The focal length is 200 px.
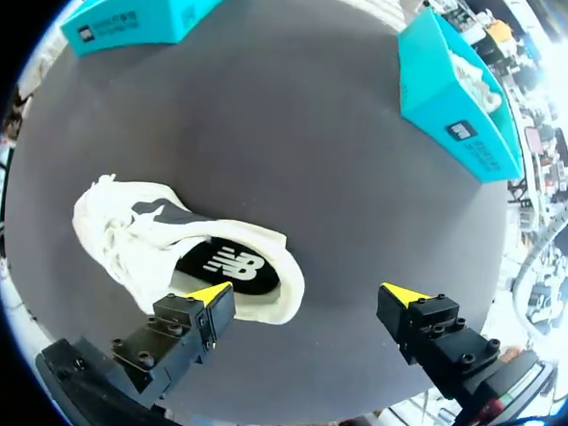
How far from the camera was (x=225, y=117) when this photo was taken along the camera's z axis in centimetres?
23.5

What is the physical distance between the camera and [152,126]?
0.215 m

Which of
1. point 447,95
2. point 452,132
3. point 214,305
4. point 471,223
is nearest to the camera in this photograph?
point 214,305

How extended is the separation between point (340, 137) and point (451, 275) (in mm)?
374

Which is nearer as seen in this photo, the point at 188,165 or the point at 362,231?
the point at 188,165

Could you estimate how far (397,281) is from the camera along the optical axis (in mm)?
280

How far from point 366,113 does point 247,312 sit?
315 millimetres

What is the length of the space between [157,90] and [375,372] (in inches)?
24.02

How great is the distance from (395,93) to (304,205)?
283 mm

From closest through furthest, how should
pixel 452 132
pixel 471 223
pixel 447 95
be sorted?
pixel 447 95 → pixel 452 132 → pixel 471 223

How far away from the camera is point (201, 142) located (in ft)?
0.752

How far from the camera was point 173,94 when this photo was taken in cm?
22.0

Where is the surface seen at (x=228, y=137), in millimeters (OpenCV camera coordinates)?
(-71, -94, 236)

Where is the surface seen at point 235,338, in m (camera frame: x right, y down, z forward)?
(-0.070, 0.169, 0.232)

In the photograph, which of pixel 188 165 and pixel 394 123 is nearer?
pixel 188 165

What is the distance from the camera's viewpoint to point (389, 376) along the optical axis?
0.918 ft

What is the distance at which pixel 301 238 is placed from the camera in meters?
0.252

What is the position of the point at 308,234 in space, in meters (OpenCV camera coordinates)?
(0.031, 0.027, 0.253)

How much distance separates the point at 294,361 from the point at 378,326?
0.151m

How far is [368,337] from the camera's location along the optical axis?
10.59 inches

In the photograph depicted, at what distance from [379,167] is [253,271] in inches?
9.07

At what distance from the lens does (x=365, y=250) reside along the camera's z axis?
0.269 m

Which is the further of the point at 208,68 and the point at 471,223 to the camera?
the point at 471,223
